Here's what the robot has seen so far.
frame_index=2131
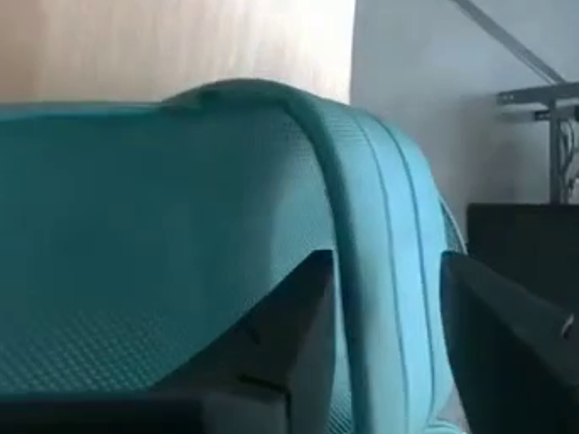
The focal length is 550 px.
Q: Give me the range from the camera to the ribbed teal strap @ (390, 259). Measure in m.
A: 0.121 m.
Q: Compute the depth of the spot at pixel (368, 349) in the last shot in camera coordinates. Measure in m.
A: 0.112 m.
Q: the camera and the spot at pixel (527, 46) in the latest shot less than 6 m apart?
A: Yes.
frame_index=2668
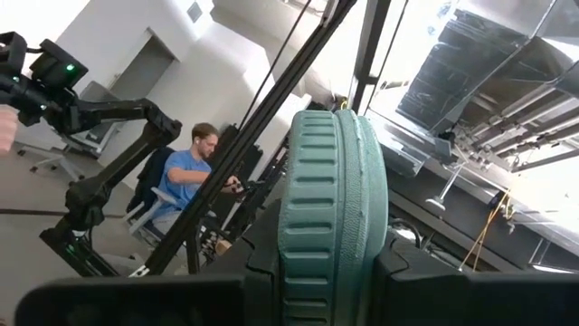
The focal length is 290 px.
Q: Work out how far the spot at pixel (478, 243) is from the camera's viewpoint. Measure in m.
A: 4.103 m.
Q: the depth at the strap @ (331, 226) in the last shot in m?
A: 0.066 m.
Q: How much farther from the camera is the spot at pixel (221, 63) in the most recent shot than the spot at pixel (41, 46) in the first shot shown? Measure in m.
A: 3.990 m.
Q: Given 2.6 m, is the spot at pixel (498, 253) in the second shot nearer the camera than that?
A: No.
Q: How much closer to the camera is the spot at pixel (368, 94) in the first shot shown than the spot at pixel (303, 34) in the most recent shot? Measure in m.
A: 1.632 m.
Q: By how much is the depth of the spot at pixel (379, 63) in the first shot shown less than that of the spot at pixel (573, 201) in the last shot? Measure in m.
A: 1.313 m.
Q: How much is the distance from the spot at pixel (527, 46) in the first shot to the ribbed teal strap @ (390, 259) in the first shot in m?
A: 3.271 m.
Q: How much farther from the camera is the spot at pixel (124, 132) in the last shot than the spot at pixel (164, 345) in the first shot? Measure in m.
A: 3.687 m.
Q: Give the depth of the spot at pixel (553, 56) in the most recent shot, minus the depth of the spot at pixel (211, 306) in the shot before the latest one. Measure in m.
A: 1.894 m.
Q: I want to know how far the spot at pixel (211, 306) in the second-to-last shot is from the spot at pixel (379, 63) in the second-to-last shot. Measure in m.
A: 1.899 m.
